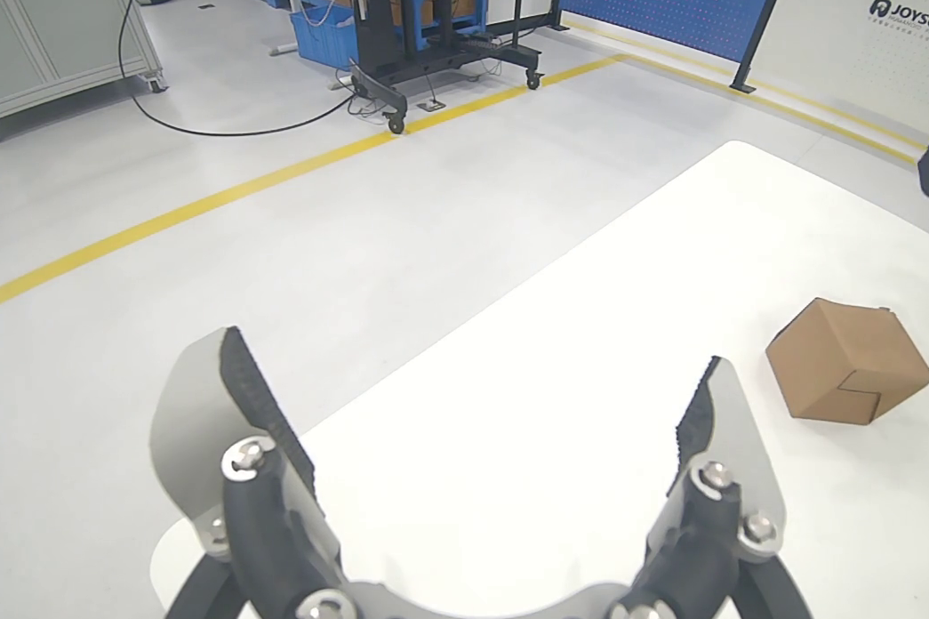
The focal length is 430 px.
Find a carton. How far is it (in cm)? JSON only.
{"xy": [847, 372], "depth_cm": 33.6}
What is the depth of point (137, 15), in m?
1.94
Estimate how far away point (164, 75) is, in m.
2.33
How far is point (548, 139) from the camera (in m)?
2.03
